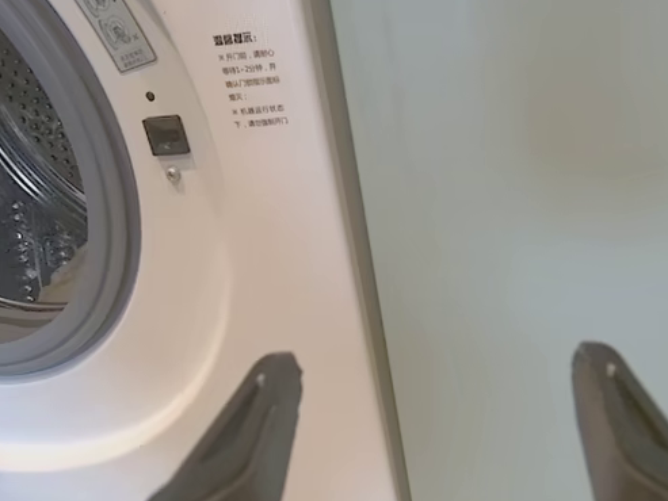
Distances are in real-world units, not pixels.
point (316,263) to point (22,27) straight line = 20 cm.
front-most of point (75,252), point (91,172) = Point (91,172).
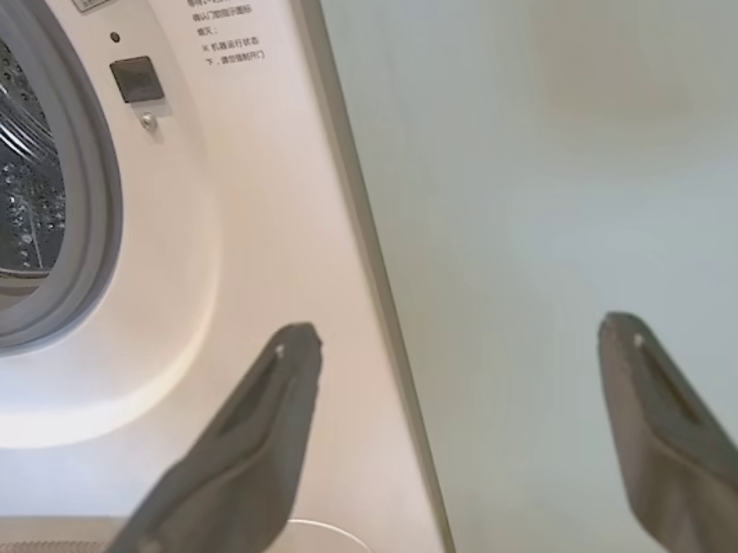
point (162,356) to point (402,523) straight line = 21 cm.
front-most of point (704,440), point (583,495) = Point (704,440).
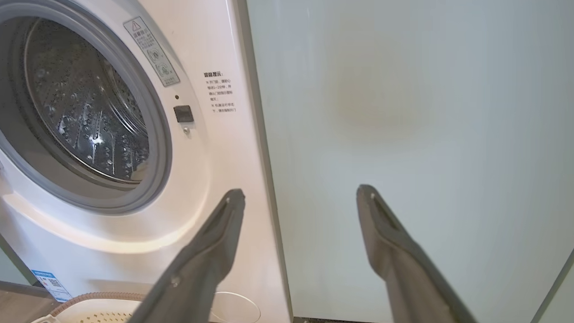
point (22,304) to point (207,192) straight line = 75 cm.
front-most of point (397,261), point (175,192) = Point (397,261).
